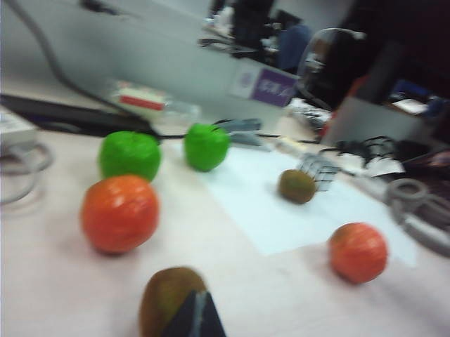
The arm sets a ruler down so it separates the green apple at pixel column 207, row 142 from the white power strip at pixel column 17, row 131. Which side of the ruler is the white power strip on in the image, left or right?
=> left
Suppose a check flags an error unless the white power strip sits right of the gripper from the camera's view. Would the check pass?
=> no
